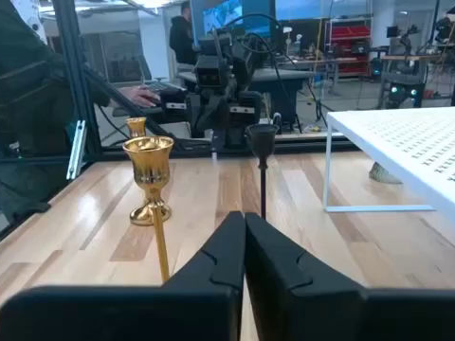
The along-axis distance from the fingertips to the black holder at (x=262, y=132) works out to 20.9 cm.
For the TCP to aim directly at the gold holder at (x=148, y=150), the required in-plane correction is 5.2 cm left and 0.0 cm up.
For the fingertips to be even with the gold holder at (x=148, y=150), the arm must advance 8.9 cm.
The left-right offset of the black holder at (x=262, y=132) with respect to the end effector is 3.6 cm right.
